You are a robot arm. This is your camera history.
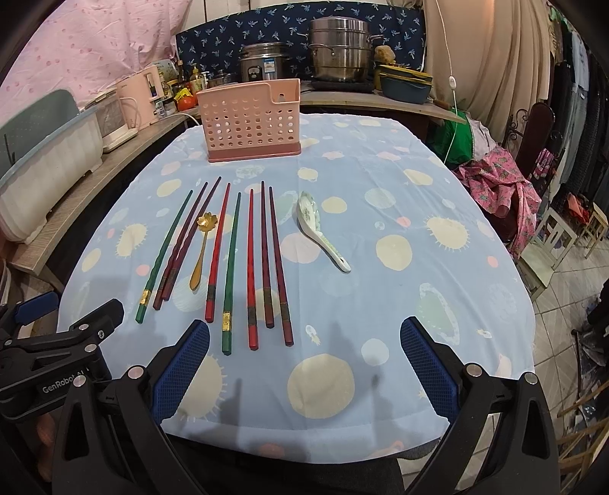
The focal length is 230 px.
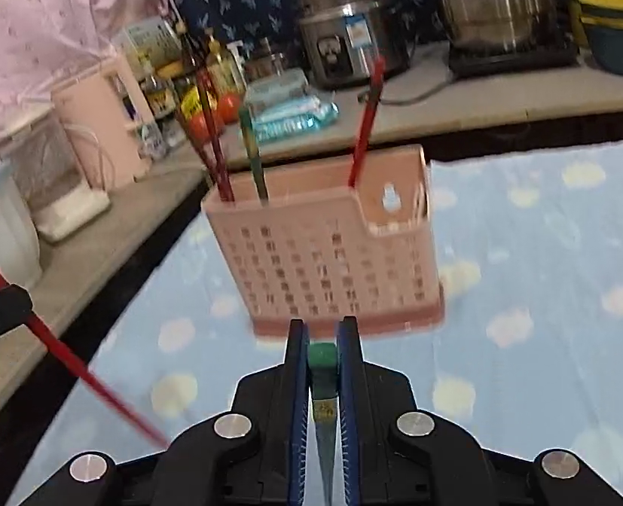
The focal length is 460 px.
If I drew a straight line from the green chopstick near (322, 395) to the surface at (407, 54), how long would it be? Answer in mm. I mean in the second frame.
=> 1121
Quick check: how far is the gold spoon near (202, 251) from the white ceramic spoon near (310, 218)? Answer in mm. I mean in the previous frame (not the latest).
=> 136
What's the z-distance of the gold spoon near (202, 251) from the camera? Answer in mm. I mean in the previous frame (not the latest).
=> 264
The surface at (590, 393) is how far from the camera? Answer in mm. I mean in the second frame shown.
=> 287
